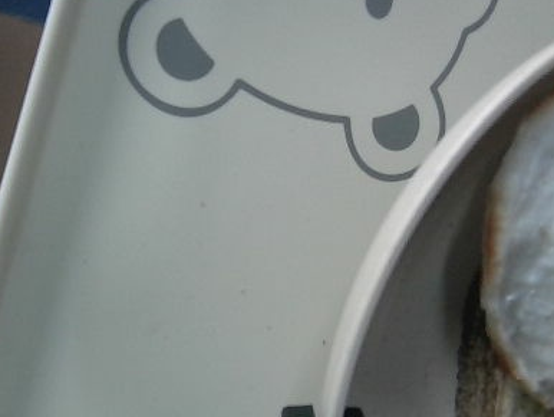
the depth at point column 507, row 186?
16.2 cm.

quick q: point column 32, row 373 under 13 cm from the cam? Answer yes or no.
No.

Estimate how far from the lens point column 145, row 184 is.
18.5 cm.

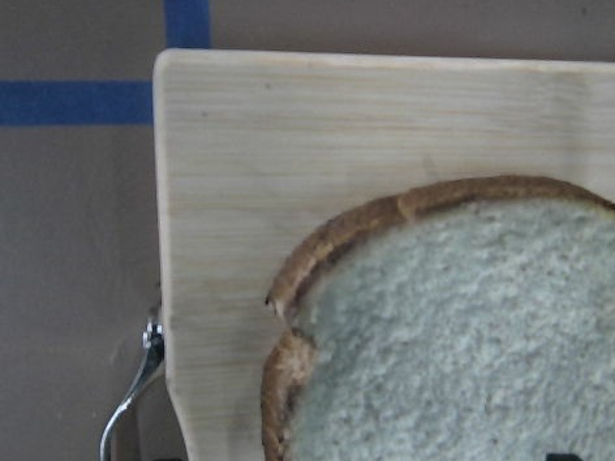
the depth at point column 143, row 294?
15.5 cm.

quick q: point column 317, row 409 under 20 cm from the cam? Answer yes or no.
Yes.

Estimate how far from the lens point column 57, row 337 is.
15.4 cm.

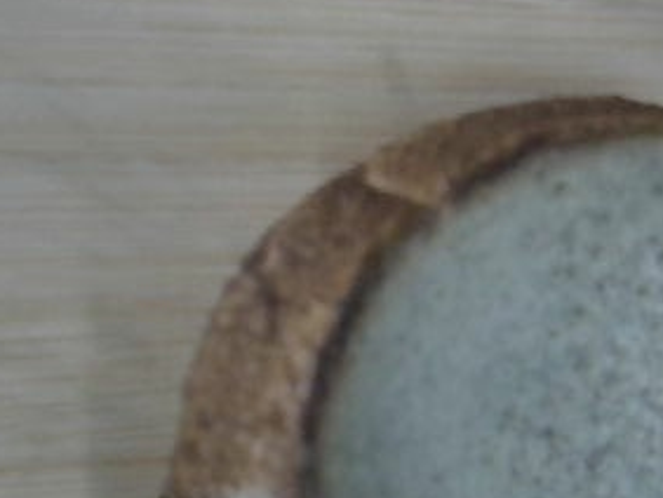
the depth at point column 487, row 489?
13.4 cm.

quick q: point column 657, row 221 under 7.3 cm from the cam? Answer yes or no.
No.

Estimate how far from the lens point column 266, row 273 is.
12.4 cm.

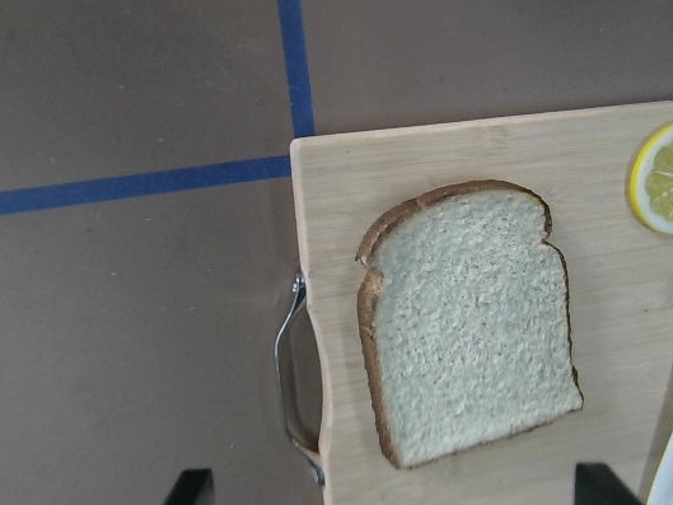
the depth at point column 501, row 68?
28.3 cm.

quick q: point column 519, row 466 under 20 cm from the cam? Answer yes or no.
No.

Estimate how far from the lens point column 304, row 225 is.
27.0 cm.

